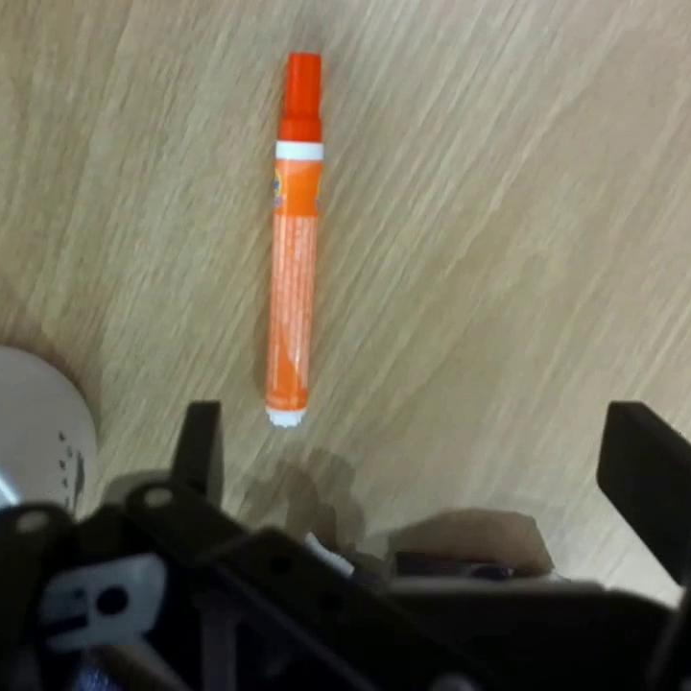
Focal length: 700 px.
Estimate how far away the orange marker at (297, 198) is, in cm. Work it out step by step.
Real size: about 13.3 cm
Edge pixels: (288, 426), (303, 53)
Size in pixels = sqrt((303 - 288)^2 + (426 - 53)^2) = 373 px
Depth = focal length * real size / size in pixels = 700 * 13.3 / 373 = 25.0 cm
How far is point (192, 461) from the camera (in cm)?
12.9
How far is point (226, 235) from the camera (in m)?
0.258
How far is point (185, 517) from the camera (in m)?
0.109
